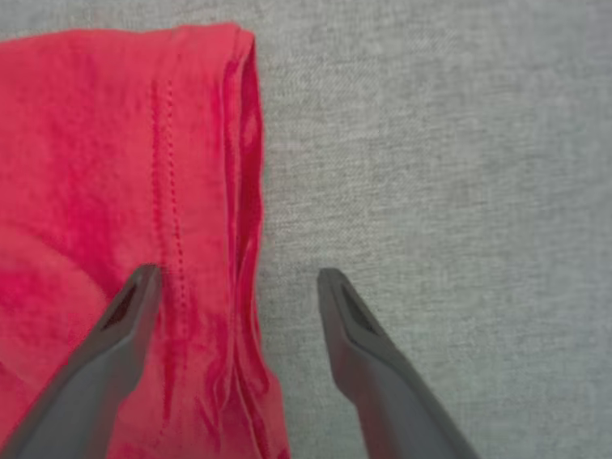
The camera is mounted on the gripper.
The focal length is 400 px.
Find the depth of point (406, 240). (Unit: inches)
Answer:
roughly 4.5 inches
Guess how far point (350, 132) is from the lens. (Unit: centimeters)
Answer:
roughly 11.1 centimeters
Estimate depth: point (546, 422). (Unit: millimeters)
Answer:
roughly 124 millimeters
